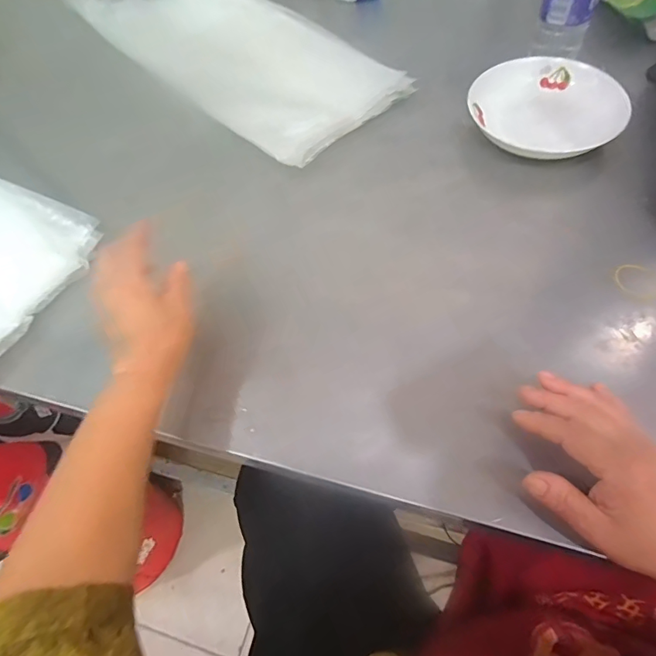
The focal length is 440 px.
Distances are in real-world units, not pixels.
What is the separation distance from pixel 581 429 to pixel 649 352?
0.158 m

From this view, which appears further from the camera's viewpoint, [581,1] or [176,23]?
[176,23]

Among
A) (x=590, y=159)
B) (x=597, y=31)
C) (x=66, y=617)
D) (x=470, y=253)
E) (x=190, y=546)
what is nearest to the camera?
(x=66, y=617)

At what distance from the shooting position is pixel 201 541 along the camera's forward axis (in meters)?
1.132

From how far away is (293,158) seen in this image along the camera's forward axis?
0.549 m

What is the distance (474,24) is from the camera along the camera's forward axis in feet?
2.557

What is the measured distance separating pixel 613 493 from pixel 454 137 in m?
0.454

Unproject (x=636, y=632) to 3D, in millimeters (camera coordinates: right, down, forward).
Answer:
(262, 258, 372)

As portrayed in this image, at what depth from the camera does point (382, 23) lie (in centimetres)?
78.4

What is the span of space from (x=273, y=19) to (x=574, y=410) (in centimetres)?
73.0

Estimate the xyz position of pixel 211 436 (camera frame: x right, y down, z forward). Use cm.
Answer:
(-10.5, 9.8, 40.1)

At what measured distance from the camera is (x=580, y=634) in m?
0.376

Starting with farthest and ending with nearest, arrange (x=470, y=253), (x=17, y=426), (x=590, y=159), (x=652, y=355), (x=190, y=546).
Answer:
1. (x=190, y=546)
2. (x=17, y=426)
3. (x=590, y=159)
4. (x=470, y=253)
5. (x=652, y=355)

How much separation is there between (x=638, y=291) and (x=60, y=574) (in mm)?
524

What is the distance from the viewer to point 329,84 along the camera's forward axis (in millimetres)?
610

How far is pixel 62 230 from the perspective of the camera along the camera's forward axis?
510 millimetres

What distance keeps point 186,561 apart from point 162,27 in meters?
1.149

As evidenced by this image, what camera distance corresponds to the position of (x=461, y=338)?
42.3 cm

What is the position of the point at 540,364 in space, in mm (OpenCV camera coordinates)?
(197, 33, 403)

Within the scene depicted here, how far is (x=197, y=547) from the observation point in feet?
3.681

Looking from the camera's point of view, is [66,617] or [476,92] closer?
[66,617]

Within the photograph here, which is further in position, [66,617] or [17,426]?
[17,426]

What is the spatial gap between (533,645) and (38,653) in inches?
14.53
